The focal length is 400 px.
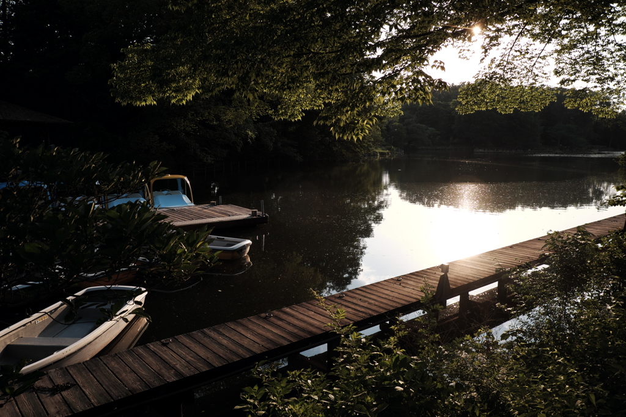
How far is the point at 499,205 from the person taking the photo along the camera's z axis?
2436 cm

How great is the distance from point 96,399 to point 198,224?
11.4 meters

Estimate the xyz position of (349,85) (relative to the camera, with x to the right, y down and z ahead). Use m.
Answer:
(0.71, -2.42, 7.84)

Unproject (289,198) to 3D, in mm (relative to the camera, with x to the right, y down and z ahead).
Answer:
(-1591, -661, 27062)

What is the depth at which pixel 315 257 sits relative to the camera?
46.2 ft

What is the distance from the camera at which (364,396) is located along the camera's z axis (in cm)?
305

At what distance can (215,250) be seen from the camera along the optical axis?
40.7 feet

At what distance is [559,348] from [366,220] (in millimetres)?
15975

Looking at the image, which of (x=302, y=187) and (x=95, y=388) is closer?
(x=95, y=388)

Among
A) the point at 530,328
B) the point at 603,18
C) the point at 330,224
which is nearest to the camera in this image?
the point at 530,328

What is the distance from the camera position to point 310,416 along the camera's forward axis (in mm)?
2910

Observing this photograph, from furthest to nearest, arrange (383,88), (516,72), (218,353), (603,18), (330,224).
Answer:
(330,224), (516,72), (603,18), (383,88), (218,353)

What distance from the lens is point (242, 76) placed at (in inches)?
303

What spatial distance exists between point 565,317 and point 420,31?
530 cm

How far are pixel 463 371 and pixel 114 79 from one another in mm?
12495

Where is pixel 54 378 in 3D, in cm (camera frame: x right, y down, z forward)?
(-344, 227, 532)

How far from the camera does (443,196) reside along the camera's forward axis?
92.9 ft

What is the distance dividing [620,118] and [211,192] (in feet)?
270

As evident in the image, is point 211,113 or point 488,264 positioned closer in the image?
point 488,264

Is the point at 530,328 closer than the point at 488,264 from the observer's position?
Yes

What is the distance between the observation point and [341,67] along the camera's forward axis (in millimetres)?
7461

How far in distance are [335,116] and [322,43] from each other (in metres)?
1.48

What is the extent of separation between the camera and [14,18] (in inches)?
1177
